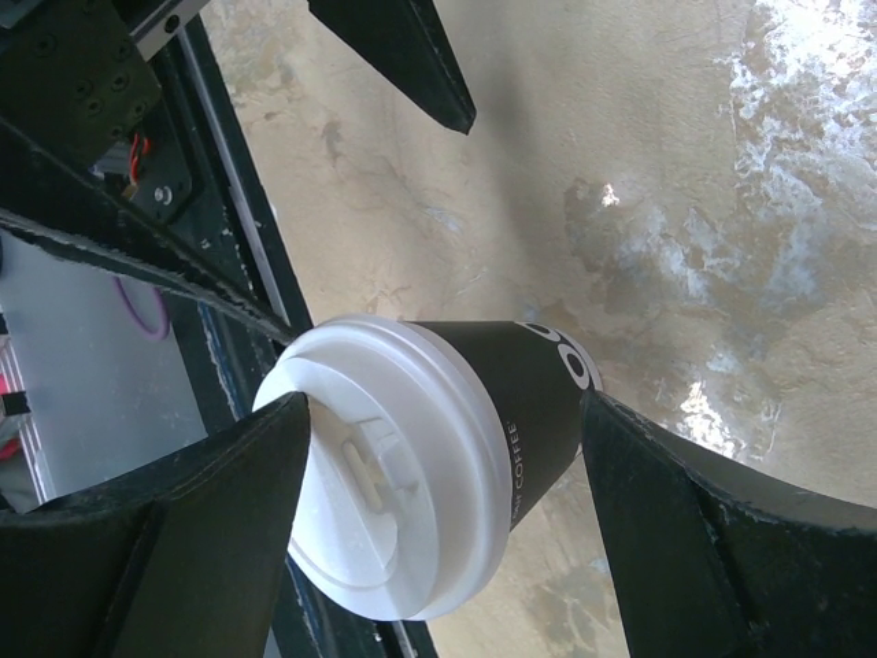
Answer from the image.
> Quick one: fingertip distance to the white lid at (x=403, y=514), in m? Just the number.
0.033
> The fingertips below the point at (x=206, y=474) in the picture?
no
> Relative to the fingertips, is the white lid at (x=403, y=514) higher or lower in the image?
lower
